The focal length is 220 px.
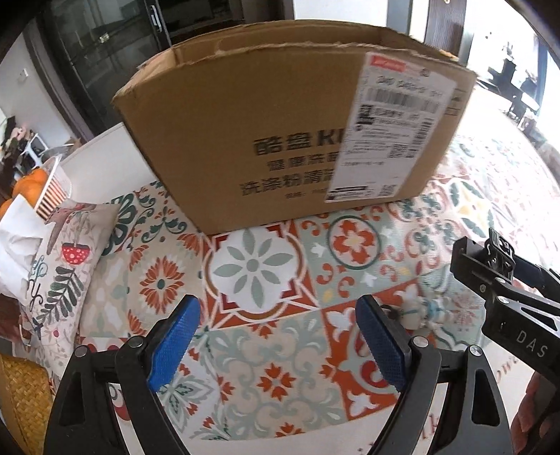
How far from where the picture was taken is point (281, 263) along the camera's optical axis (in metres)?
0.187

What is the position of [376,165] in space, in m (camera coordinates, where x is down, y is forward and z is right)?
(-0.049, 0.154, 0.075)

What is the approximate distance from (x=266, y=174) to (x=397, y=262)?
0.137 metres

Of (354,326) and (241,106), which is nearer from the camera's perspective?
(241,106)

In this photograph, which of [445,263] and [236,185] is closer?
[236,185]

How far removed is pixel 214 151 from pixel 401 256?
0.176m

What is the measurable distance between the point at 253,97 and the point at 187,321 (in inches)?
4.58

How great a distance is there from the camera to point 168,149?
0.110 m

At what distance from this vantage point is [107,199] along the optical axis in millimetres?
258

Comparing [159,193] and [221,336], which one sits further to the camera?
[159,193]

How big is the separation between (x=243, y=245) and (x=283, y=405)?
144 millimetres

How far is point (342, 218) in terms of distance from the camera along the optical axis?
0.204 metres

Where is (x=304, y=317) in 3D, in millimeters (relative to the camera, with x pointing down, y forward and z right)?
(71, 162, 20)

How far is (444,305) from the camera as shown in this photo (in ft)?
0.448

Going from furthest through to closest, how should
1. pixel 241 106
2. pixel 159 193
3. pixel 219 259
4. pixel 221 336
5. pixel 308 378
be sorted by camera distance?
pixel 159 193 > pixel 219 259 > pixel 221 336 > pixel 308 378 > pixel 241 106

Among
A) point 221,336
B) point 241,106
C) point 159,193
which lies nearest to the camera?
point 241,106

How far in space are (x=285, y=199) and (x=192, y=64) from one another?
0.121 m

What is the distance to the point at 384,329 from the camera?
0.255 ft

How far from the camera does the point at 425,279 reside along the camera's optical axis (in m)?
0.165

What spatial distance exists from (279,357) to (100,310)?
205 mm

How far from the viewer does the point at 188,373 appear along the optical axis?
0.142m

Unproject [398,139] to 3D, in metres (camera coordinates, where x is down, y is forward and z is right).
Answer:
(-0.063, 0.131, 0.084)

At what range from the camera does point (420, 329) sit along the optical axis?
0.145 meters
